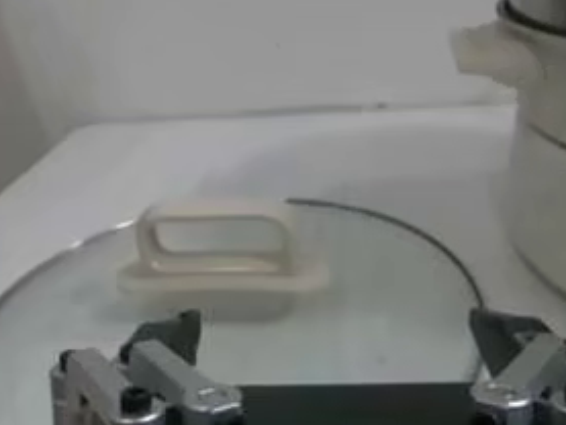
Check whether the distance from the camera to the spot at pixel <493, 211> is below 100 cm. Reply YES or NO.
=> YES.
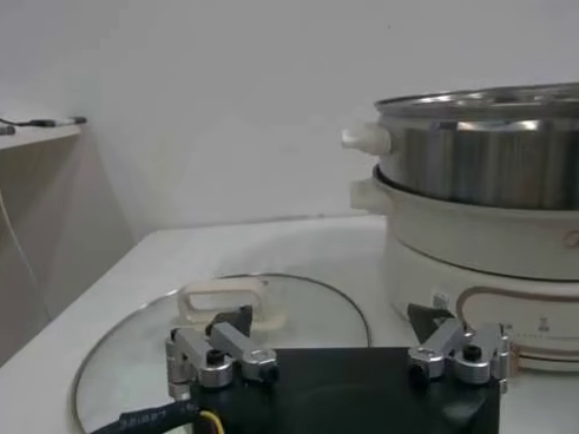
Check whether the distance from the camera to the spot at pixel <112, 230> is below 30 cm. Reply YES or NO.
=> NO.
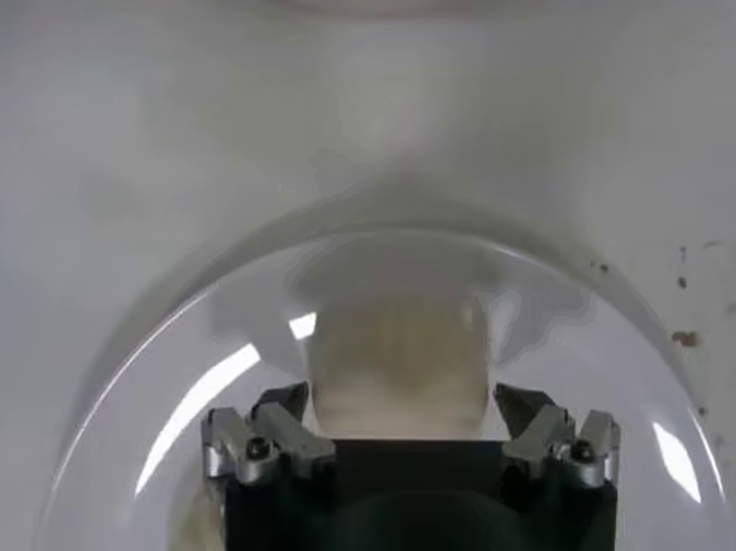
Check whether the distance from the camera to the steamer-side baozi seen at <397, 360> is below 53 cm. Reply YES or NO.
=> YES.
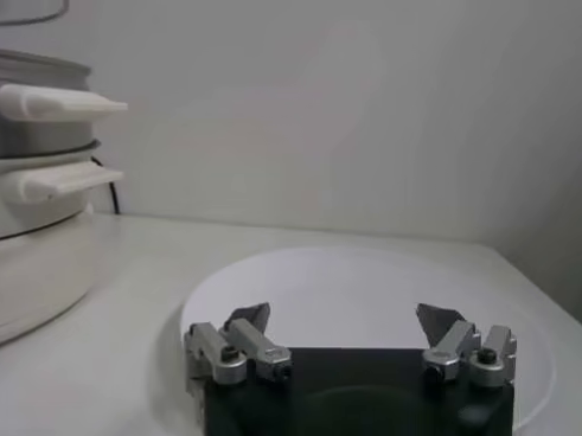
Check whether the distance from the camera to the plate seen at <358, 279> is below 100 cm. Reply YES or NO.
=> YES.
